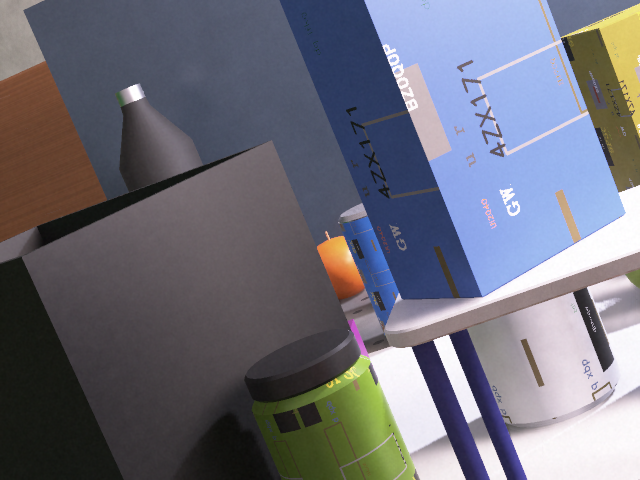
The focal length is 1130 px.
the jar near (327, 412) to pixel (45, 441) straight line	17 centimetres.
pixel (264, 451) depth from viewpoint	68 centimetres.
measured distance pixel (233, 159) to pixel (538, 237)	27 centimetres.
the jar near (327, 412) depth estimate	62 centimetres.
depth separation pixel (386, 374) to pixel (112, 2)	41 centimetres.
